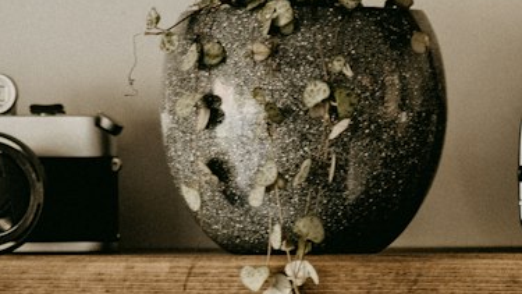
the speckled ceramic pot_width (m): 0.14
